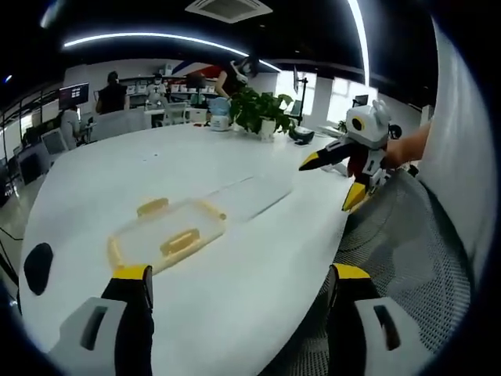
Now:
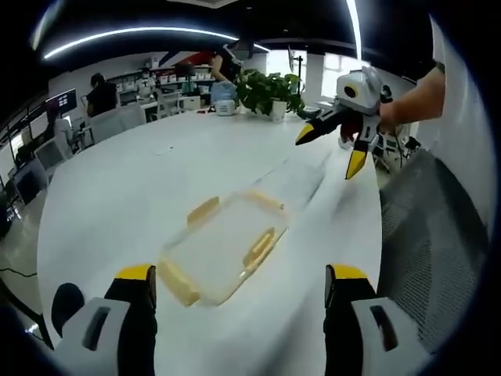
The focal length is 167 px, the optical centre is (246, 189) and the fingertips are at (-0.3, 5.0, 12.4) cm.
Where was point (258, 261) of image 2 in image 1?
[179, 255]
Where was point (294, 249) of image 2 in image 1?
[222, 254]
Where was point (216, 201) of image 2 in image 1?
[165, 202]
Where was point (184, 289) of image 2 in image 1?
[116, 261]
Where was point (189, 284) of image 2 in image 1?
[120, 259]
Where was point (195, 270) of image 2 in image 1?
[131, 251]
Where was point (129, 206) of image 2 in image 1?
[106, 197]
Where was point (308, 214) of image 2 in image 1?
[248, 226]
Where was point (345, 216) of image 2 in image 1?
[288, 233]
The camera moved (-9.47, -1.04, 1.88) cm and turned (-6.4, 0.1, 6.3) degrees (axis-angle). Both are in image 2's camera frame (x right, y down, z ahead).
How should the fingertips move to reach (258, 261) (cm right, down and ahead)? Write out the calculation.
Same point in image 1: (179, 255)
Lens distortion: too large to triangulate
Depth by eye ≈ 18.2 cm
Right of the camera ≈ 1.4 cm
Down from the camera ≈ 8.3 cm
From the fingertips = (right, down, depth) - fingertips = (1.4, 8.3, 18.2) - (-0.3, 5.0, 12.4) = (1.7, 3.3, 5.8) cm
Between the fingers? no
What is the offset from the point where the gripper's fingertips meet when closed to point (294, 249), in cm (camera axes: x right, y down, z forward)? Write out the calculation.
Same point in image 1: (222, 254)
Lens distortion: too large to triangulate
Depth by eye ≈ 20.8 cm
Right of the camera ≈ 6.5 cm
Down from the camera ≈ 8.0 cm
From the fingertips = (right, down, depth) - fingertips = (6.5, 8.0, 20.8) - (-0.3, 5.0, 12.4) = (6.8, 3.0, 8.4) cm
Between the fingers? no
